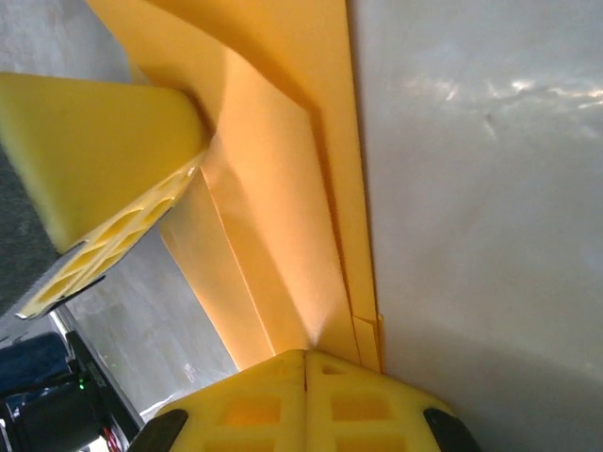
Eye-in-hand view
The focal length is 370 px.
How far is point <61, 384> to point <46, 263> (centimeters)? Number only.
38.8
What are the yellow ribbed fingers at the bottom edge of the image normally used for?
They are normally used for gripping and holding objects.
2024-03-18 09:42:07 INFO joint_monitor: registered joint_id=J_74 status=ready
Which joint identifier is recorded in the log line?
J_74
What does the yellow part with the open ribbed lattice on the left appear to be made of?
It appears to be made of moulded or printed plastic.
Please report the distance between the lens and the spot at <273, 217>. Give it in centimeters. Number only.
8.4
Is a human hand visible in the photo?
No, none is visible.
Length of the straight line joining the spot at <273, 217> and point <150, 184> (centimeters)? Number only.
2.7
